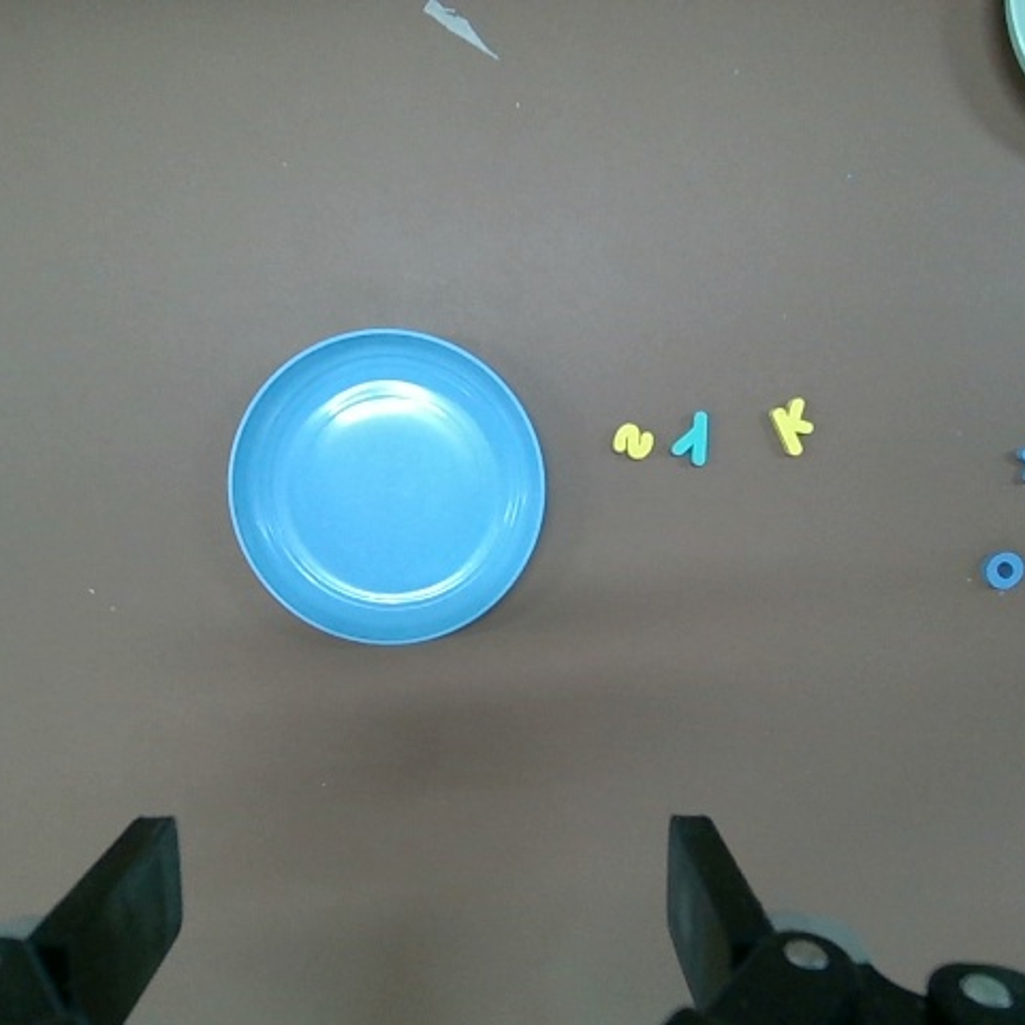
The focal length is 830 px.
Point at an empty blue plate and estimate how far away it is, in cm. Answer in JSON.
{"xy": [389, 487], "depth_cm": 53.4}
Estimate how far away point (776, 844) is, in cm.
57.3
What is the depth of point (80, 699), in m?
0.556
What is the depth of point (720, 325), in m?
0.530
